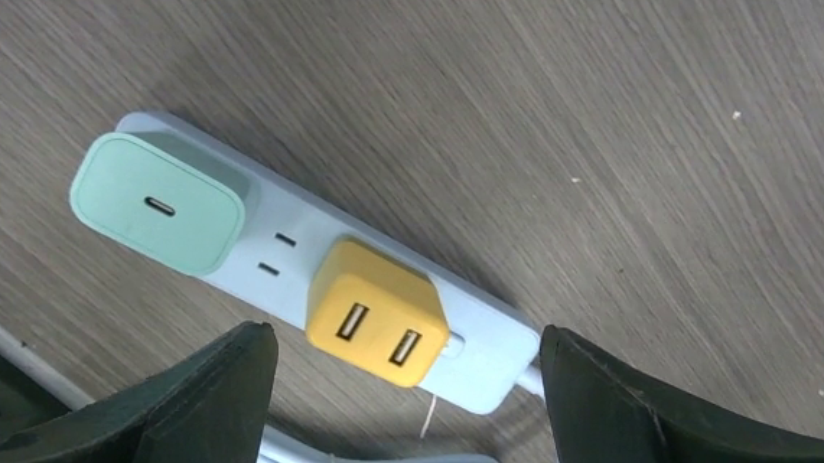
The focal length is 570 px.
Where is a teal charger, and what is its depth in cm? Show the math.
Position in the image: (172, 204)
Endpoints: (86, 159), (238, 235)
Size in the image = √((238 − 86)² + (235 − 159)²) = 170 px
Actual size ≈ 4.2 cm
Distance = focal length × actual size ÷ size in the image = 570 × 4.2 ÷ 170 = 14.1 cm
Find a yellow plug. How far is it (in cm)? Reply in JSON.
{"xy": [377, 316], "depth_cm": 16.4}
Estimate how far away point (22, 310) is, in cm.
22.3
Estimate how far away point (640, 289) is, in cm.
25.5
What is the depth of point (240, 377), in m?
0.123
